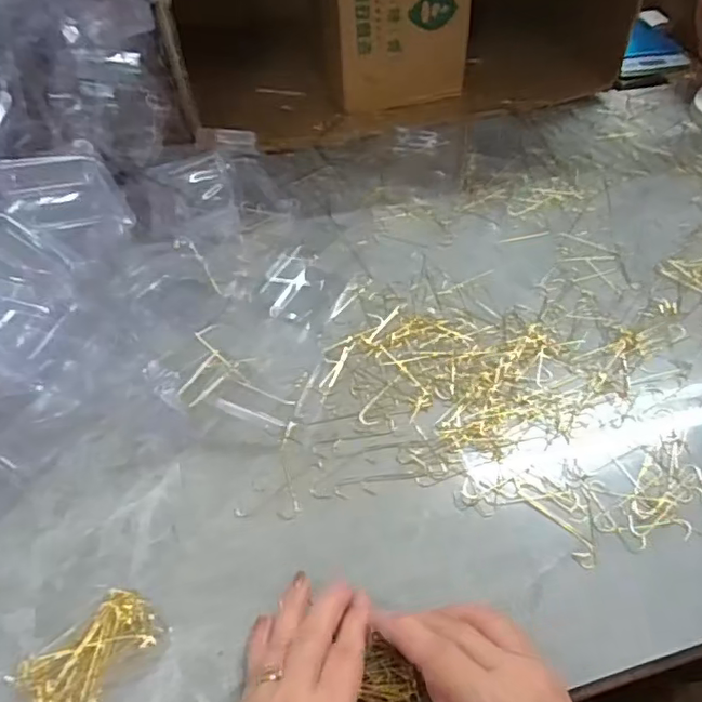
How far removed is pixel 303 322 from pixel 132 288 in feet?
0.452

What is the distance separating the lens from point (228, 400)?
1.553 feet

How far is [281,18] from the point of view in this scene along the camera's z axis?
87.2 centimetres

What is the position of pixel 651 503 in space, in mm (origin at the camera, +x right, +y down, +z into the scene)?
(207, 105, 409)

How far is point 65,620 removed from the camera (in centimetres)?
38.4

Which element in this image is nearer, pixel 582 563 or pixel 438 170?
pixel 582 563

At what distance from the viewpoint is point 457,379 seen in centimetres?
48.1

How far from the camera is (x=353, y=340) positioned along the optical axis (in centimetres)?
51.1

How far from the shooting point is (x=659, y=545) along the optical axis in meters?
0.389

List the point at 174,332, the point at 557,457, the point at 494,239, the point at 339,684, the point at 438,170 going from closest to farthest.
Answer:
the point at 339,684
the point at 557,457
the point at 174,332
the point at 494,239
the point at 438,170

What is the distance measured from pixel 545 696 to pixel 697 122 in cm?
71.7

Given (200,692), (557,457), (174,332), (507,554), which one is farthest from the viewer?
(174,332)

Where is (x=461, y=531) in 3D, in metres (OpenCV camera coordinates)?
(0.073, 0.118, 0.401)

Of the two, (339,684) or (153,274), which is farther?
(153,274)

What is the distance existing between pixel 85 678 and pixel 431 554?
20.5cm

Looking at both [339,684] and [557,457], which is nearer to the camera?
[339,684]

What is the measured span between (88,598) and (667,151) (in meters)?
0.699

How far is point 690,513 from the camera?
402 mm

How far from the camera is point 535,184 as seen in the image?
0.653 metres

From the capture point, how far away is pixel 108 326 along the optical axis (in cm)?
50.5

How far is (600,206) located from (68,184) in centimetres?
49.7

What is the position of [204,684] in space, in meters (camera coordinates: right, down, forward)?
(-0.080, 0.186, 0.353)

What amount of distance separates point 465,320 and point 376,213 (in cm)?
15.9
